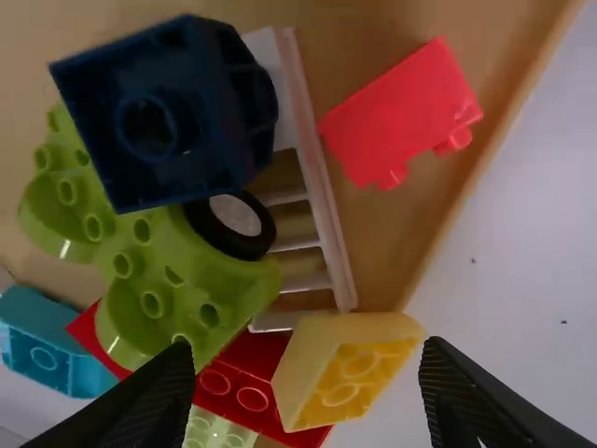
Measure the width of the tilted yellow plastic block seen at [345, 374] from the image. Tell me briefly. Close to 2.0 inches.
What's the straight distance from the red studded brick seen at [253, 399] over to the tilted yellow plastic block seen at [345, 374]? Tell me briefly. About 2.0 inches.
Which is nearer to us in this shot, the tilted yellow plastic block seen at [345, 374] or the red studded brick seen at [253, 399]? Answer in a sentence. The tilted yellow plastic block is in front.
